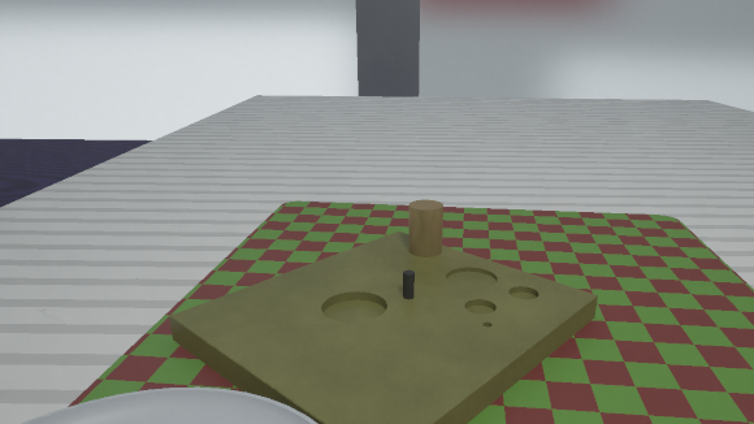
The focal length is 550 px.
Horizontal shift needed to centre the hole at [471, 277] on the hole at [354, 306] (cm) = 8.5
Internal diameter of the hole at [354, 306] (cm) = 3.9
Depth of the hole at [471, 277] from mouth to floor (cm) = 0.3
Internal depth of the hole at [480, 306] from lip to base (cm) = 0.4
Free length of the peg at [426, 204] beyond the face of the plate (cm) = 3.6
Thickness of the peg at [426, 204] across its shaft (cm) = 2.5
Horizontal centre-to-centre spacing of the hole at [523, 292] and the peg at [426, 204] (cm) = 9.2
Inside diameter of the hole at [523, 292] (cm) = 1.9
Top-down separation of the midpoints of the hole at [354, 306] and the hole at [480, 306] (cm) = 7.6
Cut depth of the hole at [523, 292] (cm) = 0.4
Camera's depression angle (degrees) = 18
